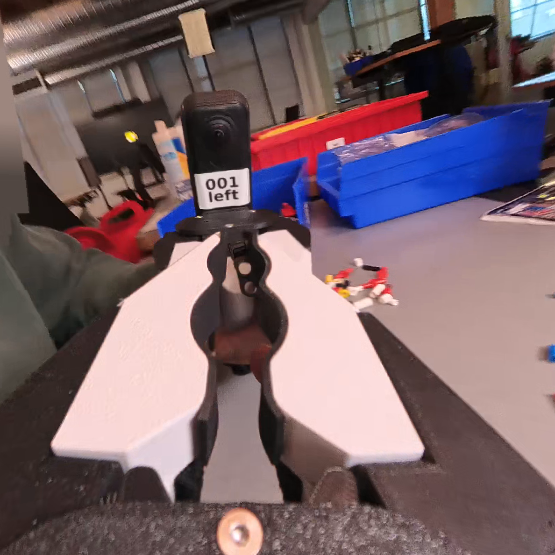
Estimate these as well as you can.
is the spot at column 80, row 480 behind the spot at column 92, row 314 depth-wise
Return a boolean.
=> False
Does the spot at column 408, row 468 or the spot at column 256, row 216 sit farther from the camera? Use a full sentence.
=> Between the spot at column 408, row 468 and the spot at column 256, row 216, the one lying at greater depth is the spot at column 256, row 216.
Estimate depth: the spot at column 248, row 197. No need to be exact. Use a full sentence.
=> The camera is separated from the spot at column 248, row 197 by 28 centimetres.
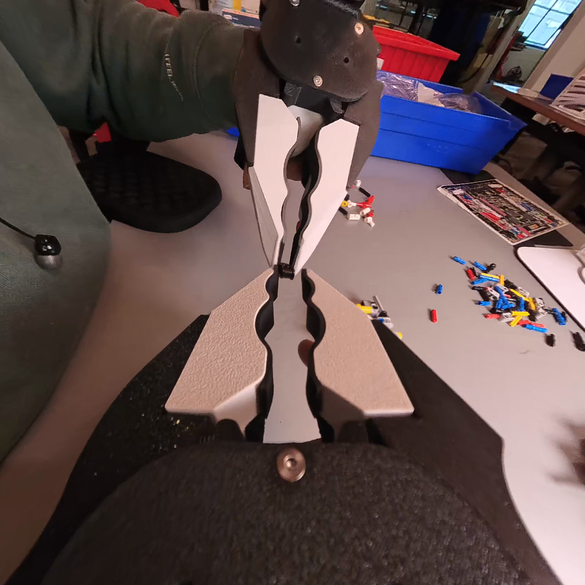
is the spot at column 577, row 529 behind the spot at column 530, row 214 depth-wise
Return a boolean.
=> False
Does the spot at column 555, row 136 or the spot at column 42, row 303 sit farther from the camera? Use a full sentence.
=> Between the spot at column 555, row 136 and the spot at column 42, row 303, the one lying at greater depth is the spot at column 555, row 136.
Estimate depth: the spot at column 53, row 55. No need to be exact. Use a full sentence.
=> The camera is separated from the spot at column 53, row 55 by 23 centimetres.
